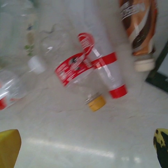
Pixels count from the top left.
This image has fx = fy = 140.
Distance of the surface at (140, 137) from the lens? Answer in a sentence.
That's 25.3 cm.
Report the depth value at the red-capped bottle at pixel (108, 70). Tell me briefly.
Roughly 22.6 cm from the viewpoint.
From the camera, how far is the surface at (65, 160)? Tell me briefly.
Approximately 27.7 cm.
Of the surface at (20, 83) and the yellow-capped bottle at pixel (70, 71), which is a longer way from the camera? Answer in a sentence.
The surface at (20, 83) is farther.
